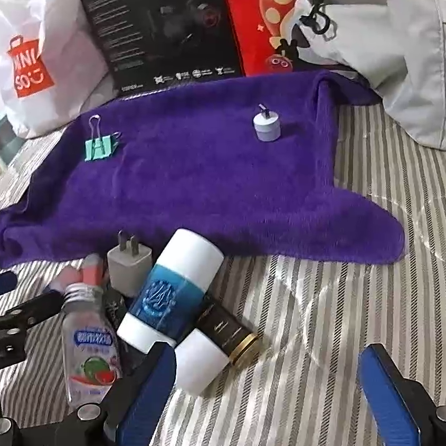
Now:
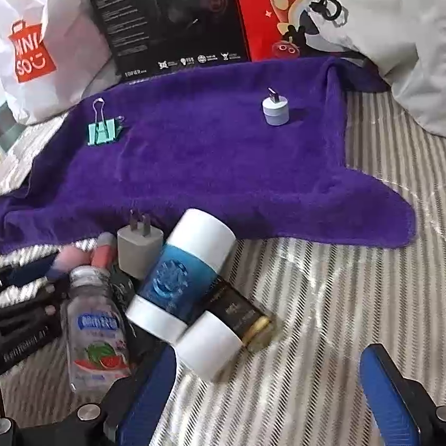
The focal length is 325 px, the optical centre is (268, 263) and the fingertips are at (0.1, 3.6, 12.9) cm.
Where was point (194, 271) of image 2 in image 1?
[182, 290]
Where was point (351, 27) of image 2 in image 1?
[341, 40]
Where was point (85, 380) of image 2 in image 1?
[81, 394]
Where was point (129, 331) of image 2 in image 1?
[122, 347]
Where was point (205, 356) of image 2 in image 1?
[194, 373]
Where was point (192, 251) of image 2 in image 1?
[180, 271]
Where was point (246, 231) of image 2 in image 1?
[236, 249]
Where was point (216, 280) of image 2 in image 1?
[205, 298]
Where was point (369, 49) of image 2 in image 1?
[359, 62]
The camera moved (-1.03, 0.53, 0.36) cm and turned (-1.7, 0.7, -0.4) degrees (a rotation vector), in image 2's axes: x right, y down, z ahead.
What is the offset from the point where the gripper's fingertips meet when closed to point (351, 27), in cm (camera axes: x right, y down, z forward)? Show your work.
Same point in image 1: (341, 40)
Lens distortion: too large to triangulate
Depth ≈ 22.0 cm
Right of the camera ≈ 7.2 cm
Down from the camera ≈ -20.4 cm
From the fingertips = (right, down, depth) - fingertips = (7.2, -20.4, 22.0) - (0.1, 3.6, 12.9) = (7.1, -24.0, 9.1) cm
If I closed now, would that point be between the fingertips? no
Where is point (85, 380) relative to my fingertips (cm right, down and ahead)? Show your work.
Same point in image 1: (81, 394)
Lens distortion: too large to triangulate
Depth ≈ 15.1 cm
Right of the camera ≈ -10.2 cm
Down from the camera ≈ 6.5 cm
From the fingertips = (right, down, depth) - fingertips = (-10.2, 6.5, 15.1) - (0.1, 3.6, 12.9) = (-10.3, 2.9, 2.2) cm
If I closed now, would that point be between the fingertips? no
